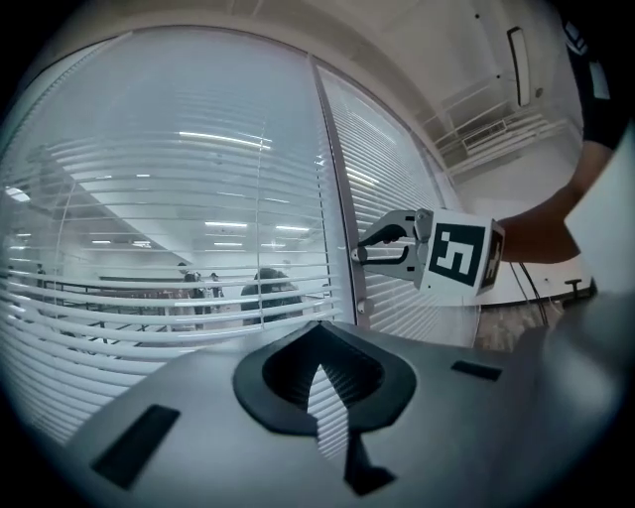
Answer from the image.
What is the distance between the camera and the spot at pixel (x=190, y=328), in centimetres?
The spot at pixel (x=190, y=328) sits about 13.2 cm away.
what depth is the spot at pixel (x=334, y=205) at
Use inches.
The camera is 11.4 in from the spot at pixel (x=334, y=205).
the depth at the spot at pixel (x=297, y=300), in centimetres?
Around 21.3 cm.
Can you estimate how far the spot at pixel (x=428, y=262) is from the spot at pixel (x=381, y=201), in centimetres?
My estimate is 30.2 cm.
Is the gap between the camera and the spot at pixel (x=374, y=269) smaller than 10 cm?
no
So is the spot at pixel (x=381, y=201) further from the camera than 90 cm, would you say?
no
